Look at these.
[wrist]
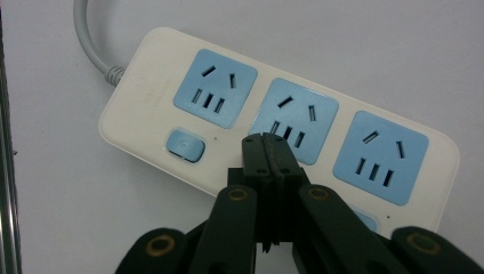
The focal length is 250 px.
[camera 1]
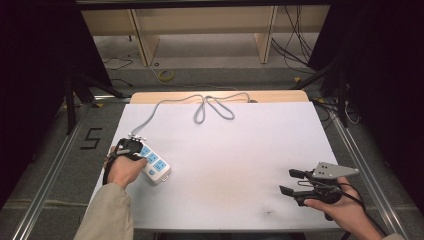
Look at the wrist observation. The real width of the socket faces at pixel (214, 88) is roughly 3 centimeters.
